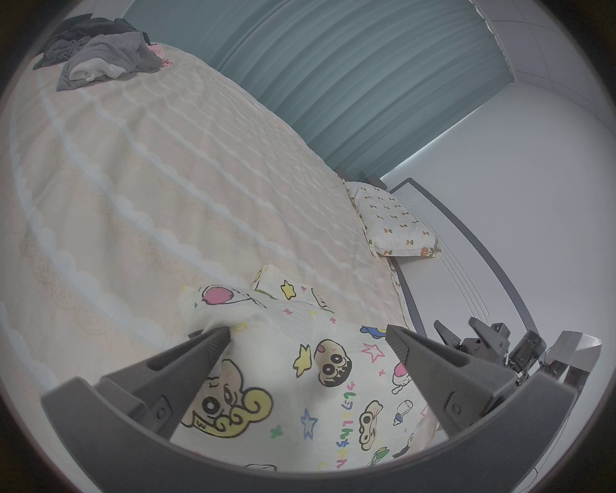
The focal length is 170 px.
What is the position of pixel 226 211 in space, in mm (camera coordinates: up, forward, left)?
(47, 202, 104)

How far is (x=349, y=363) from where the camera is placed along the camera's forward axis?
130 millimetres

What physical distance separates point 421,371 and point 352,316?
24.1 cm

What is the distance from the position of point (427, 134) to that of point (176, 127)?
1.850 metres

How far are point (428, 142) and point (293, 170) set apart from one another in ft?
5.205

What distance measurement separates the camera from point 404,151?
128.6 centimetres

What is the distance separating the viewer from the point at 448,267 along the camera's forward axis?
63.7 centimetres

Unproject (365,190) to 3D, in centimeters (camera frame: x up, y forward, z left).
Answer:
(36.2, 100.2, -37.6)

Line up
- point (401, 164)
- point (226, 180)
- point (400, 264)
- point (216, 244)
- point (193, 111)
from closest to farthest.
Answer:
1. point (216, 244)
2. point (226, 180)
3. point (193, 111)
4. point (400, 264)
5. point (401, 164)

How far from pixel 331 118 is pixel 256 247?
141.5cm

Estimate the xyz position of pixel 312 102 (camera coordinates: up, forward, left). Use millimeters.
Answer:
(1120, 1042, -47)

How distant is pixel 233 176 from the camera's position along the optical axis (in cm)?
24.9

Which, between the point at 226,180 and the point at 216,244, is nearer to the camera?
the point at 216,244

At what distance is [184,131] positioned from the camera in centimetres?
20.9

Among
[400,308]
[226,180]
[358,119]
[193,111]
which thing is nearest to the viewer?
[226,180]

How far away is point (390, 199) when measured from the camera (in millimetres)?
1033

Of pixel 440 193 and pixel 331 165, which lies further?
pixel 331 165

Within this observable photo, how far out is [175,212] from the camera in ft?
0.476

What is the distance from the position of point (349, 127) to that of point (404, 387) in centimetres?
158.1

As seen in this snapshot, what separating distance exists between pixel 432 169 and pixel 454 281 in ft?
2.964

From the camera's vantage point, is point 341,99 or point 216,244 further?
point 341,99

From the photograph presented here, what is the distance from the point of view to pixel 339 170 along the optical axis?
147.0 centimetres

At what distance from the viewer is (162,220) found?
0.428 feet
